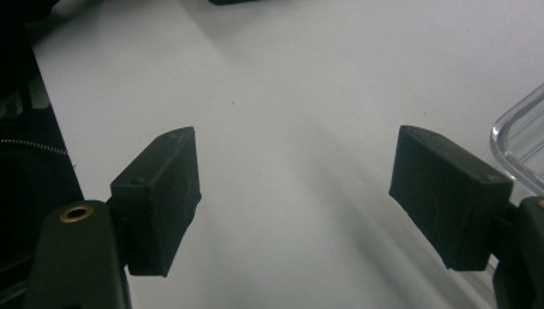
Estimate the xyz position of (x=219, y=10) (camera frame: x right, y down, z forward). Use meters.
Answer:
(-0.041, -0.112, 0.239)

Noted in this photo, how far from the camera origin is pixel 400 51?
7.09 inches

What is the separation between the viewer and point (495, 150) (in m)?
0.14

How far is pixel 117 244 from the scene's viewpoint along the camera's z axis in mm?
63

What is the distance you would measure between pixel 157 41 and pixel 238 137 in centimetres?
12.1

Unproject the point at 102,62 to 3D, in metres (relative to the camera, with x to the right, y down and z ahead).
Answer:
(-0.139, -0.075, 0.250)

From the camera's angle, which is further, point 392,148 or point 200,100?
point 200,100

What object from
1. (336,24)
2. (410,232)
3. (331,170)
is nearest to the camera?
(410,232)

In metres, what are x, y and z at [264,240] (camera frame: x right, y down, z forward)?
(-0.004, 0.043, 0.155)

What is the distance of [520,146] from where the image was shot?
14.0 centimetres

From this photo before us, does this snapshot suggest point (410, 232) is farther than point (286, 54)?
No

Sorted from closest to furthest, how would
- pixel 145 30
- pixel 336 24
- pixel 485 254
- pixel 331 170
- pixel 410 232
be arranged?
pixel 485 254 → pixel 410 232 → pixel 331 170 → pixel 336 24 → pixel 145 30

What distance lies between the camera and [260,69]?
0.20m

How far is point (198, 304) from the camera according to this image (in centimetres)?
15.1

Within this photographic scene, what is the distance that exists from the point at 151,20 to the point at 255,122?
0.15 m

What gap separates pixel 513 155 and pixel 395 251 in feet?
0.23

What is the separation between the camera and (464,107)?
0.16 m

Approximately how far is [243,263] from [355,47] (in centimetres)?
14.3

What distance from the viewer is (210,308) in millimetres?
148

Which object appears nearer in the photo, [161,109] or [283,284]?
[283,284]

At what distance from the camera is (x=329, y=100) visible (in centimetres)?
17.9

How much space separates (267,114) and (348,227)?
81mm

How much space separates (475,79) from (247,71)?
133 mm
